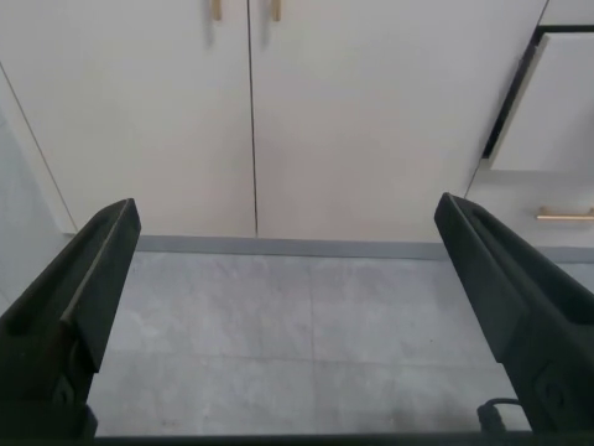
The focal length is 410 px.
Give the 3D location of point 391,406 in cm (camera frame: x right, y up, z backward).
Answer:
(17.6, -34.2, -75.5)

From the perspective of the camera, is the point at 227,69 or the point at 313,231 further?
the point at 313,231

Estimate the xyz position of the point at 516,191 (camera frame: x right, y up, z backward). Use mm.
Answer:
(436, 63, -832)

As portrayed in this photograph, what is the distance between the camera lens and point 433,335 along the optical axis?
873 millimetres

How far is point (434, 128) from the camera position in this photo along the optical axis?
2.369 feet

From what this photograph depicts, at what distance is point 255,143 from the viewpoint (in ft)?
2.40

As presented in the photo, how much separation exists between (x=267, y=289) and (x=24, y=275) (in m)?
0.51

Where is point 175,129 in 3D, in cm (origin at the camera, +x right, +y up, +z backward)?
(-21.8, 16.9, -70.4)

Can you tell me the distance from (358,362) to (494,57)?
0.59 meters

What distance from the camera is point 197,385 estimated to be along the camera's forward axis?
2.479ft

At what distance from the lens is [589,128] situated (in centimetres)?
73.6

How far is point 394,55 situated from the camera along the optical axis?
62.9 centimetres

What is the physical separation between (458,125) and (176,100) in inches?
19.21

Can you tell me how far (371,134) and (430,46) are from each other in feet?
0.54

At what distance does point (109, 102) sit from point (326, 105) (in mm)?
370

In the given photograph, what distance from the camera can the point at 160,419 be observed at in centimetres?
70.4

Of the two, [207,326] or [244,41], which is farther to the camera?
[207,326]

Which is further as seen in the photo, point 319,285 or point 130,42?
point 319,285

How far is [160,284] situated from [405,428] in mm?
597

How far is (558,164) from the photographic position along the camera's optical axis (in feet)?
2.59

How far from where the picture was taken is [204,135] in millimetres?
715
